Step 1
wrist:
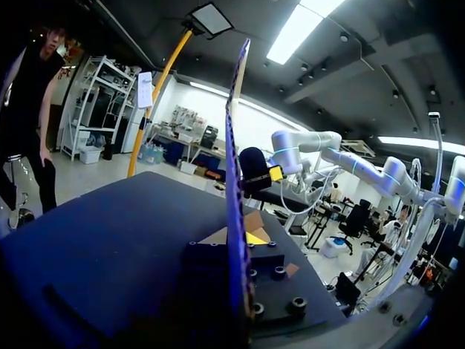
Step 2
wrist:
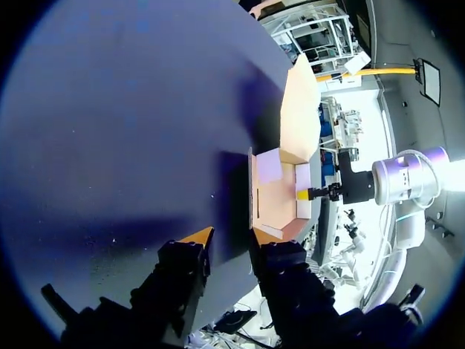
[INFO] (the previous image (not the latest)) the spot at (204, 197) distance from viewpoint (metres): 0.7
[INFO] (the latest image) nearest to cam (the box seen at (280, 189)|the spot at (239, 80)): spot at (239, 80)
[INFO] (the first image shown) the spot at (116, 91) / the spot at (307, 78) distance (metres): 4.4
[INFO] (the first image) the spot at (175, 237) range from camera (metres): 0.3
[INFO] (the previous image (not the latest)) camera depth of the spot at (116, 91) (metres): 2.4
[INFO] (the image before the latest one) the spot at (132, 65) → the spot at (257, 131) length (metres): 4.2
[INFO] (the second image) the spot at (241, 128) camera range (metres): 0.2
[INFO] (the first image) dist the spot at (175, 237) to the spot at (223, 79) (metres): 4.9
